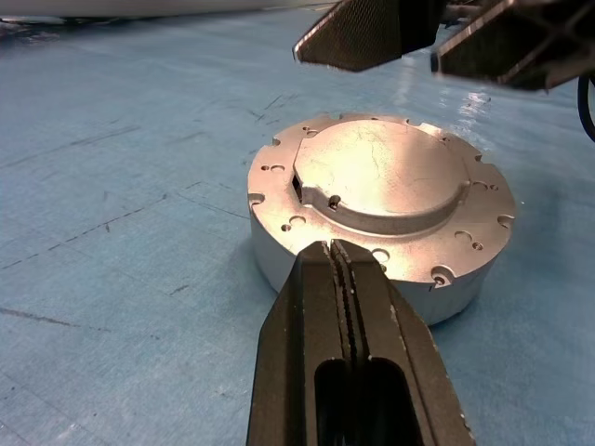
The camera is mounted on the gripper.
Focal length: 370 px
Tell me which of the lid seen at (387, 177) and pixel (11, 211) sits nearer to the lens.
The lid seen at (387, 177).
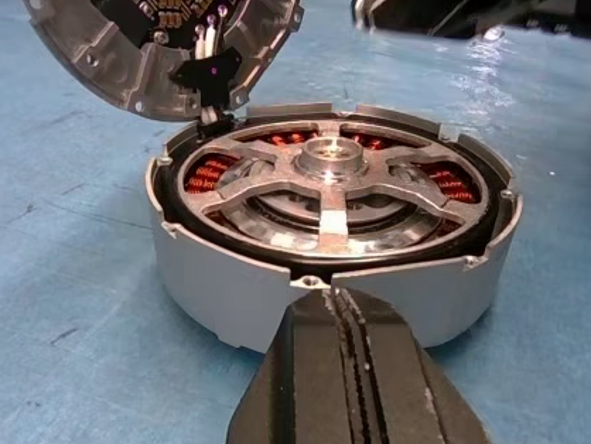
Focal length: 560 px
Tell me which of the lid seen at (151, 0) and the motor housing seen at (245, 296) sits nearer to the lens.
The motor housing.
